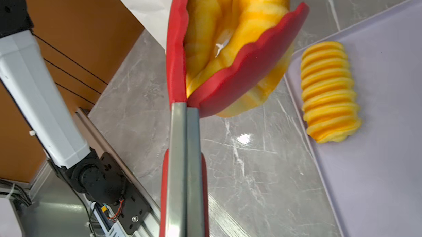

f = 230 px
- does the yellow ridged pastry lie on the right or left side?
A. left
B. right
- B. right
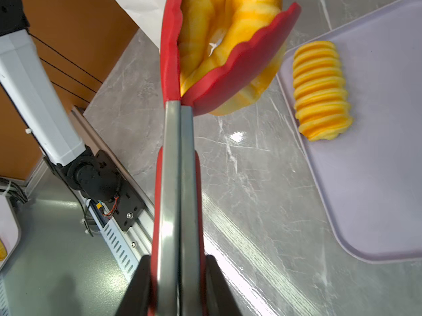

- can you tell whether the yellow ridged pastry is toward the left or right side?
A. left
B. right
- B. right
